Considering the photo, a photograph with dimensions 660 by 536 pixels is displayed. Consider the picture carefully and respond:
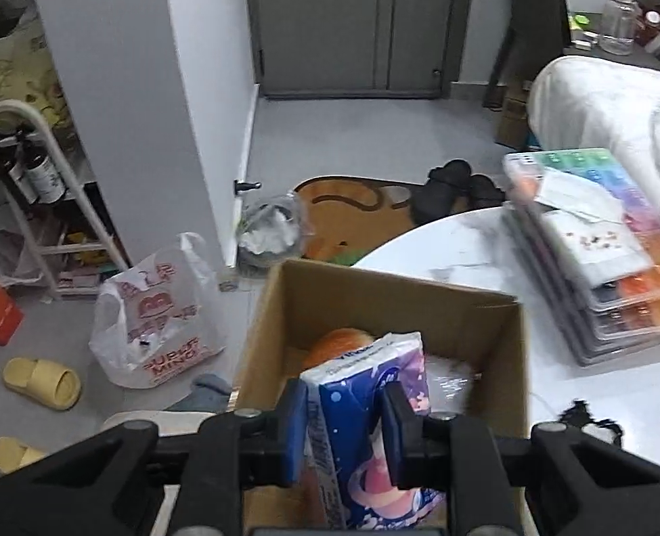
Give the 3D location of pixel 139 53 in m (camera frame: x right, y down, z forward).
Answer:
(-0.341, -0.383, 0.796)

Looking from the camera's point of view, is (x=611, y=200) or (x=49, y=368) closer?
(x=611, y=200)

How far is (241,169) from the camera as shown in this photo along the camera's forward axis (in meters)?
1.506

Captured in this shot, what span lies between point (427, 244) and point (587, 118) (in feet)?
2.944

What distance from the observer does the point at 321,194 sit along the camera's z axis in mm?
1551

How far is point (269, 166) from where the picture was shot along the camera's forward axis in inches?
64.30

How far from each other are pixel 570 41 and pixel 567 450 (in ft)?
5.088

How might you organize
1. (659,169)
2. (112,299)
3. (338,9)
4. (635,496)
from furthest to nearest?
(338,9)
(112,299)
(659,169)
(635,496)

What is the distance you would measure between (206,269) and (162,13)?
1.633ft

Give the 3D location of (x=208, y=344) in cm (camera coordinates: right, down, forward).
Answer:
(-27.0, 16.8, 108.6)

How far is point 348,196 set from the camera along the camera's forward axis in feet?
5.064

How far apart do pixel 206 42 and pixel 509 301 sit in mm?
992

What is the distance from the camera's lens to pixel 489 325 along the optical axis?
31.2 cm

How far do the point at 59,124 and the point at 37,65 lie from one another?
136 mm

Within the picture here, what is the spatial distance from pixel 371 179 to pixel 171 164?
75.6cm

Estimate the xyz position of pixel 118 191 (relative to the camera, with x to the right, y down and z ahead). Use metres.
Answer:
(-0.466, -0.168, 1.035)

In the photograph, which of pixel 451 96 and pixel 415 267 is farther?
pixel 451 96

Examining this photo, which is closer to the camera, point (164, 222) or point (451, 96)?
point (164, 222)

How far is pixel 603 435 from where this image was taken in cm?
31.1

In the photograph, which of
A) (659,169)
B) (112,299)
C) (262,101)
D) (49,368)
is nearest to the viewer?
(659,169)

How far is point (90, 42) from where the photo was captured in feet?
2.506

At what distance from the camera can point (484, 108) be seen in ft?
6.137

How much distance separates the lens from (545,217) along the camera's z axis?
38.7cm
